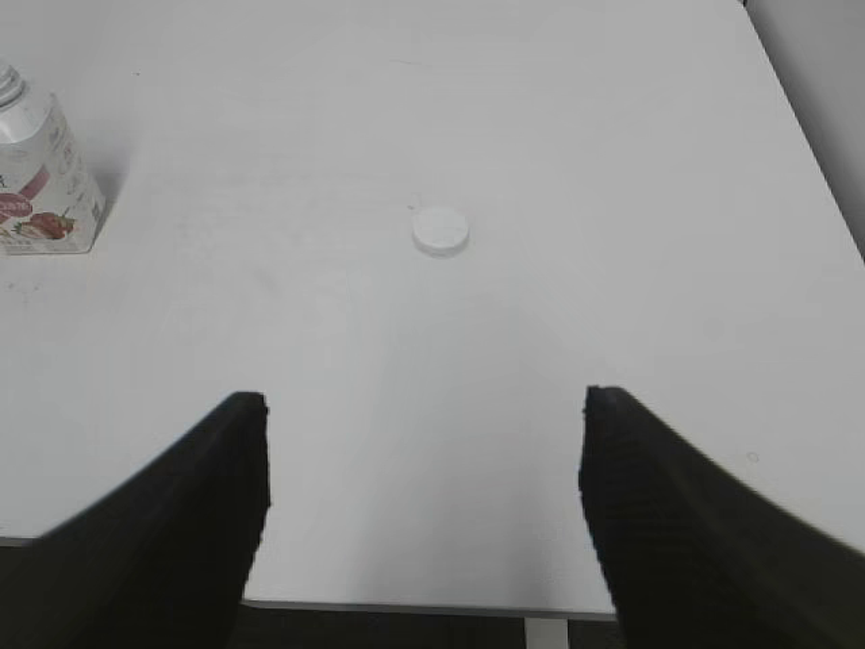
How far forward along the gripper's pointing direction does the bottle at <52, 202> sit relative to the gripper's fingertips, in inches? 12.5 in.
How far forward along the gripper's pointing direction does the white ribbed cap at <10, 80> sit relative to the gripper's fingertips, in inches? 11.5 in.
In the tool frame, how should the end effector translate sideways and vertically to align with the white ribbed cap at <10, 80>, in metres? 0.226 m left; 0.031 m up.
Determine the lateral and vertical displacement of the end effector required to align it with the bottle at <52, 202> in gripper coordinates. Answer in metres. 0.232 m left; 0.045 m down.
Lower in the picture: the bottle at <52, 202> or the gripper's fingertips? The gripper's fingertips.
